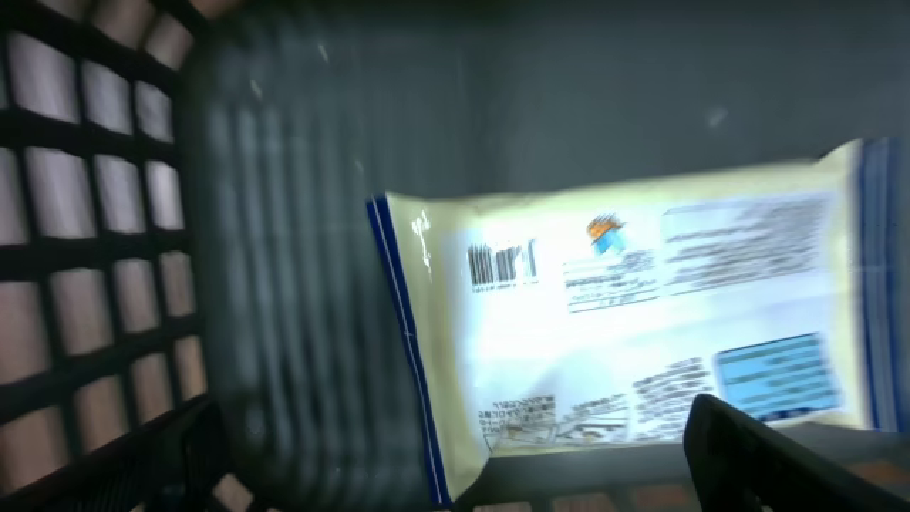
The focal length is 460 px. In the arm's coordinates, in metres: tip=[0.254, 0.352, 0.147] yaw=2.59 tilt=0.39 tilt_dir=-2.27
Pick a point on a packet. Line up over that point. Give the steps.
Packet: at (602, 300)
Where the gripper would land: (438, 316)
Error right in the image ~ 0.074 m
Error up in the image ~ 0.008 m
Image right, in the arm's axes = (cos(yaw), sin(yaw)) = (cos(2.59), sin(2.59)) = (-0.852, 0.524)
Image up, in the arm's axes = (-sin(yaw), cos(yaw)) = (-0.524, -0.852)
Move = error right * image right + error up * image up = 0.074 * (-0.852, 0.524) + 0.008 * (-0.524, -0.852) = (-0.067, 0.032) m
New position = tip + move = (0.254, 0.352) + (-0.067, 0.032) = (0.187, 0.384) m
Distance to move = sqrt((-0.067)**2 + 0.032**2) = 0.074 m
Lined up before moving (within 0.02 m)? 0.074 >= 0.02, so no
